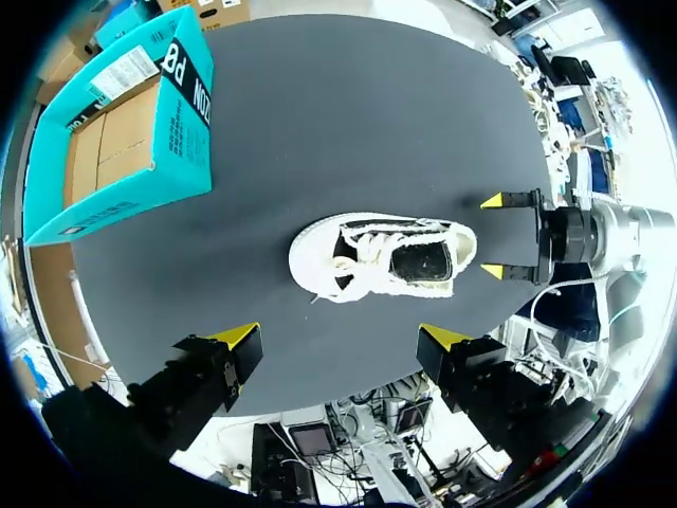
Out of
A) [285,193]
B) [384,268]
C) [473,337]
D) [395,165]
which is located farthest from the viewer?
[473,337]

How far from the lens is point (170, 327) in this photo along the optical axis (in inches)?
9.87

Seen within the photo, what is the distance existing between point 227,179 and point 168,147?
0.123 meters

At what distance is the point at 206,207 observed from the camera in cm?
25.1

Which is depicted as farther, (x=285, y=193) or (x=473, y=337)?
(x=473, y=337)

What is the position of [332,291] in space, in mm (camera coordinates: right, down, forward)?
(-9, 47, 248)

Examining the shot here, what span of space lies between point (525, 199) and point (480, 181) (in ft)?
0.407

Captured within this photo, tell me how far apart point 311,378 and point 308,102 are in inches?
16.24

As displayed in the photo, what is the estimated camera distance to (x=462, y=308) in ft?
1.181

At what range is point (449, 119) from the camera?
31.7 cm

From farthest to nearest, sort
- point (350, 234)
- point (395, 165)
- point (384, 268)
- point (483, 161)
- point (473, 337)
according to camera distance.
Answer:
point (473, 337) > point (483, 161) > point (395, 165) > point (350, 234) > point (384, 268)

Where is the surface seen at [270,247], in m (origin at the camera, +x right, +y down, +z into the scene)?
(-0.090, -0.003, 0.276)

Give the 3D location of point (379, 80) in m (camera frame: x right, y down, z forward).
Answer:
(0.062, -0.272, 0.283)

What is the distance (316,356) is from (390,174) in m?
0.287

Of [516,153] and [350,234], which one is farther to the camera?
[516,153]

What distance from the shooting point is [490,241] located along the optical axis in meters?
0.361

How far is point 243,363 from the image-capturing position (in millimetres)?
86

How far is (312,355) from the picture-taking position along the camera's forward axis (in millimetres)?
303

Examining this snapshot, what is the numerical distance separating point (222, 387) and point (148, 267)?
0.292m

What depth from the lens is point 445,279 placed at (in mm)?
220

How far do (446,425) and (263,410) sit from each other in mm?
2319

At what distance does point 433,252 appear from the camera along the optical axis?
0.224 m

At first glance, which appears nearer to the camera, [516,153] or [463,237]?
[463,237]
